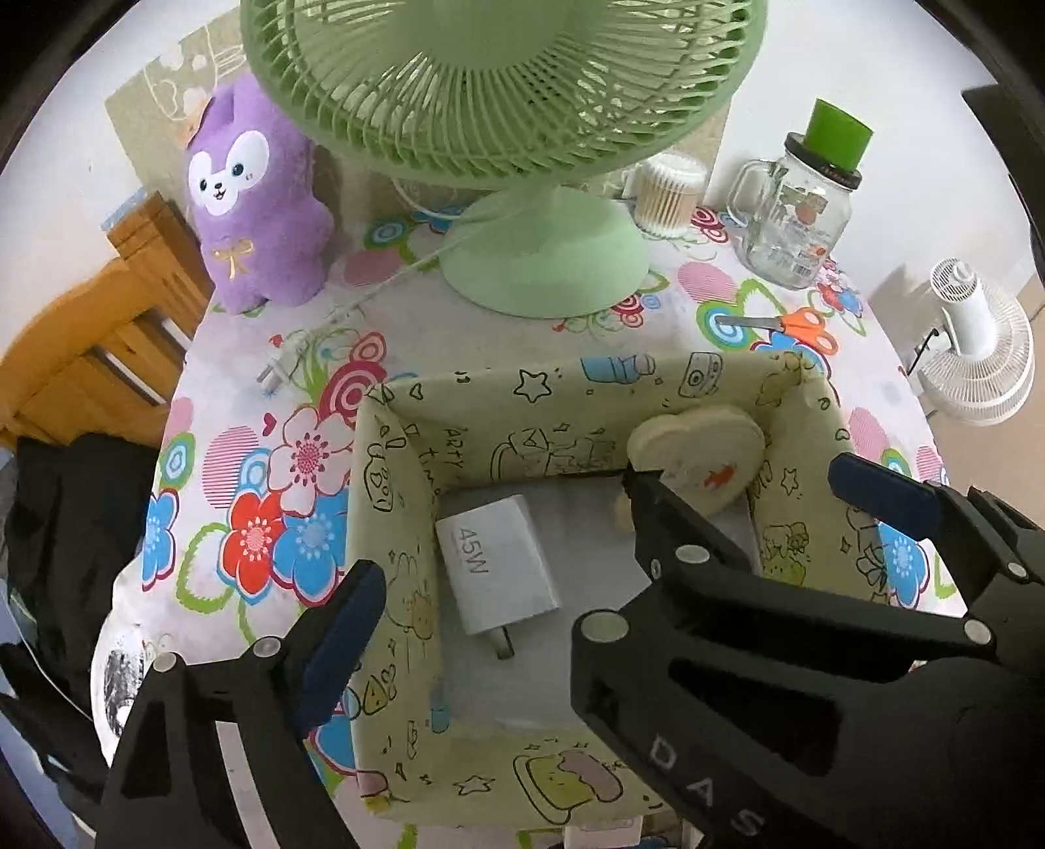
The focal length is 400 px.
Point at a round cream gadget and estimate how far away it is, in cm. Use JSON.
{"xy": [709, 452], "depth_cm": 16.6}
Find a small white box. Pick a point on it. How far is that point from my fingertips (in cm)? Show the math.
Where the fingertips would meet: pixel (525, 560), depth ≈ 13.1 cm
Small white box: pixel (498, 573), depth ≈ 17.3 cm
Ahead = object depth - fingertip depth = 17.3 - 13.1 = 4.2 cm
Right of the fingertips ≈ -1.2 cm
Down from the fingertips ≈ 1.7 cm
Straight-line distance = √(ahead² + right² + down²) = √(4.2² + (-1.2)² + 1.7²) = 4.7 cm
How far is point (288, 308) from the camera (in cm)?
29.3
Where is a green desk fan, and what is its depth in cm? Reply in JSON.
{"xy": [502, 119], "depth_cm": 11.6}
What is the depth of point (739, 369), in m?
0.142
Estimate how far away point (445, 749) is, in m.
0.131
